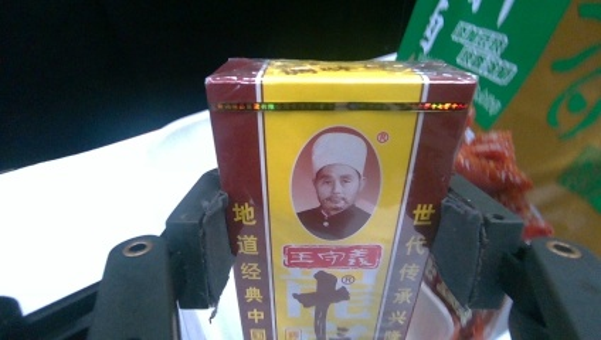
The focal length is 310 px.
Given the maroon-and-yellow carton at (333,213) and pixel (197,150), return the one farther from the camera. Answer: Pixel (197,150).
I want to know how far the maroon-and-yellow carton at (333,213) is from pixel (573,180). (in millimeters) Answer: Approx. 68 mm.
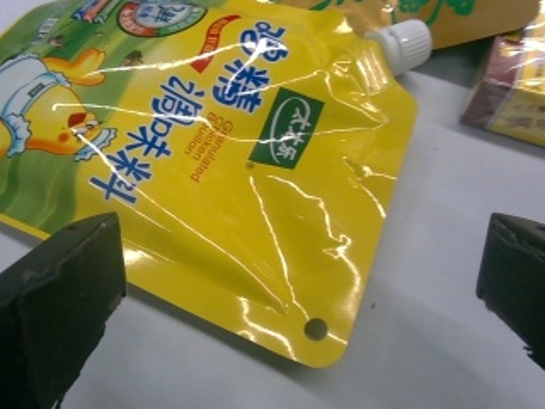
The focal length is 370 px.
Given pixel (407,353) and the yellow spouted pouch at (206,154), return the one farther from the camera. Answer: The yellow spouted pouch at (206,154).
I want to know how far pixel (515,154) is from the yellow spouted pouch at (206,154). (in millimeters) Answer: Approx. 124 mm.
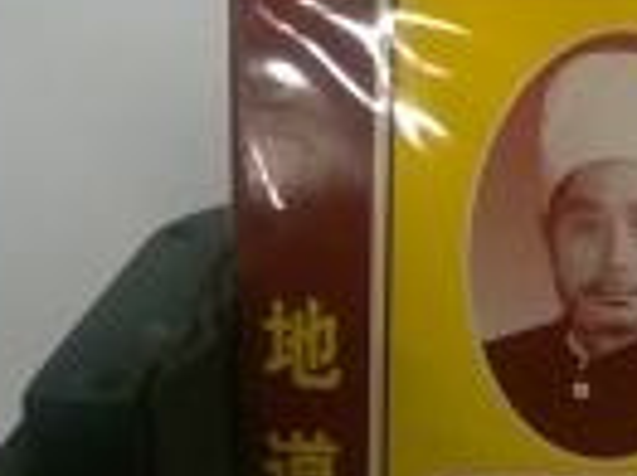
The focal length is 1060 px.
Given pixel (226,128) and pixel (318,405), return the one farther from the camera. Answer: Pixel (226,128).
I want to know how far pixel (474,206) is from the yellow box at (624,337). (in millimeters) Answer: Approx. 15 mm.
